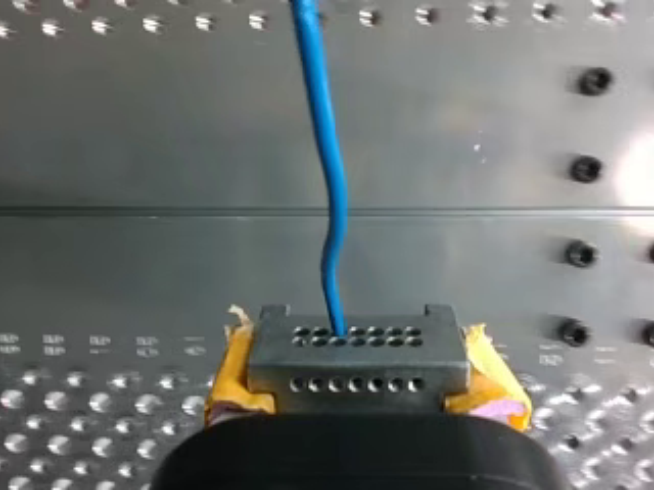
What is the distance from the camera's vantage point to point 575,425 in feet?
0.766

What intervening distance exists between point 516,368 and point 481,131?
91 millimetres

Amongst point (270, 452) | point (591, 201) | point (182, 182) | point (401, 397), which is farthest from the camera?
point (182, 182)

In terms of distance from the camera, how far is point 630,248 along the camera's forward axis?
0.221 metres

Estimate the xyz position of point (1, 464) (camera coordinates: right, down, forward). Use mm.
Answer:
(-141, 95, 270)

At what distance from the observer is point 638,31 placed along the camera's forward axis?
0.688 feet

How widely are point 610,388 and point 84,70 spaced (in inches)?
9.17

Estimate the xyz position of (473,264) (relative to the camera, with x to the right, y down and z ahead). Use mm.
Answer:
(55, 7, 230)

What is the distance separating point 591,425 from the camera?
0.232 meters

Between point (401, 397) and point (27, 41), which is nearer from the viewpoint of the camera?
point (401, 397)

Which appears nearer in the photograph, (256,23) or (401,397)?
(401,397)

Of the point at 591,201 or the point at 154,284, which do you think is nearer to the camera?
the point at 591,201

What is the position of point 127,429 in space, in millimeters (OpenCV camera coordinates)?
(-84, 78, 260)

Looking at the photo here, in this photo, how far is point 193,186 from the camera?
240mm

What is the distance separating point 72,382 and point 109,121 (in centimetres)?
10.9

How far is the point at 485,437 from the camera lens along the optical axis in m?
0.080

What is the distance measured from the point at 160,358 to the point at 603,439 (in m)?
0.178

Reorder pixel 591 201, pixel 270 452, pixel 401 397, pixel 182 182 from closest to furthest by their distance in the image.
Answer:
pixel 270 452 → pixel 401 397 → pixel 591 201 → pixel 182 182

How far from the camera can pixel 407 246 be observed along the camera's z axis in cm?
23.2

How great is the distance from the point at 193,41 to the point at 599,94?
14.7cm

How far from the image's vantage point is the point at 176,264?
0.807ft

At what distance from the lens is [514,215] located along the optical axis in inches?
8.85

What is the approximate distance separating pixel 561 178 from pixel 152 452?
0.647 feet
